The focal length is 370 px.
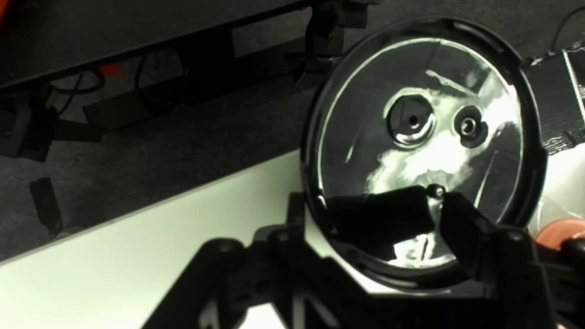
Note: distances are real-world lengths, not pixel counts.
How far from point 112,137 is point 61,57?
75.5 cm

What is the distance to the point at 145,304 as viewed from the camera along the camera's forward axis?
17.2cm

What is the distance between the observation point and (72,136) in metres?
0.33

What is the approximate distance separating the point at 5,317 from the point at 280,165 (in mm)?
138

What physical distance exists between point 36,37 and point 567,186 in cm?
29.2

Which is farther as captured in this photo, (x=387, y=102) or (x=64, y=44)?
(x=64, y=44)

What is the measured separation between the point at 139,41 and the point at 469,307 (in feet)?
0.64

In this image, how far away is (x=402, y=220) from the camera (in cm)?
16.1

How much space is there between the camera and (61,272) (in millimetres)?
169

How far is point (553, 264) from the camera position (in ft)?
0.37

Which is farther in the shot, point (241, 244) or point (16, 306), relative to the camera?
point (16, 306)

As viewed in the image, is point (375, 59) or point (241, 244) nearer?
point (241, 244)

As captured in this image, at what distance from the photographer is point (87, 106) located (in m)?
0.83

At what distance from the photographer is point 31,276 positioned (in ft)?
0.55

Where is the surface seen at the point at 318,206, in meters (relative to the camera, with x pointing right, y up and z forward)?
(0.010, -0.017, 0.149)

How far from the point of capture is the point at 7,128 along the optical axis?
238mm

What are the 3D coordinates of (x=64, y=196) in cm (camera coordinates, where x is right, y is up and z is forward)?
(-53.5, -7.5, 88.1)

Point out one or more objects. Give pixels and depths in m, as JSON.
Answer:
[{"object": "lid", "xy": [425, 157], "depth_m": 0.165}]
